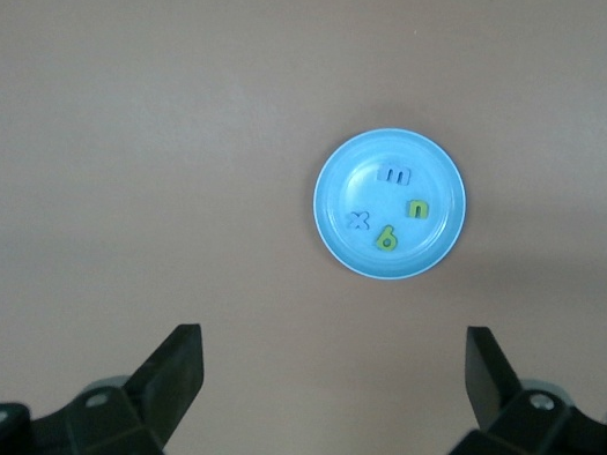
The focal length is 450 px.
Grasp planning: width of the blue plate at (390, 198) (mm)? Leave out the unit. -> 200
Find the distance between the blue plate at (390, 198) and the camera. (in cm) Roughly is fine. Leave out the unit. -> 61
